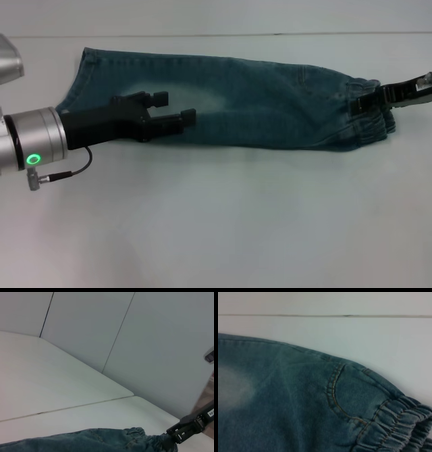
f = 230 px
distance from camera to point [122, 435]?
48.6 centimetres

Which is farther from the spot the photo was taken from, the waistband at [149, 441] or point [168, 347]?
Point [168, 347]

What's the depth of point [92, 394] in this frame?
69.9 centimetres

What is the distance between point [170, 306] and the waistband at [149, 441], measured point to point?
55.0 centimetres

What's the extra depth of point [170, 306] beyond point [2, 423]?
46.4 centimetres

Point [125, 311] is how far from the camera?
94.6 centimetres

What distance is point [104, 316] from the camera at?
99.3 centimetres

